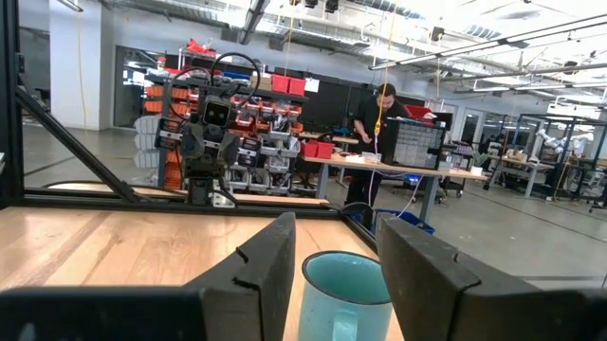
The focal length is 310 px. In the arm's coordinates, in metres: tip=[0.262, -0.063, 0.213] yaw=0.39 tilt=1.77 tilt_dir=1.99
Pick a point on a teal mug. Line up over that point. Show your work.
Teal mug: pixel (346, 306)
Going straight down, the gripper lands: below the image
Offset right in the image ≈ 0.048 m
Offset up in the image ≈ 0.163 m
Image right, in the arm's axes = (cos(yaw), sin(yaw)) = (cos(0.39), sin(0.39)) = (0.925, 0.380)
Image up, in the arm's axes = (-sin(yaw), cos(yaw)) = (-0.380, 0.925)
Move = offset right × image right + offset up × image up = 0.048 × (0.925, 0.380) + 0.163 × (-0.380, 0.925) = (-0.018, 0.169) m
New position = tip + move = (0.262, -0.063) + (-0.018, 0.169) = (0.244, 0.106) m
Distance to move = √((-0.018)² + 0.169²) = 0.170 m
Lined up to begin with (within 0.02 m)? 0.170 ≥ 0.02, so no
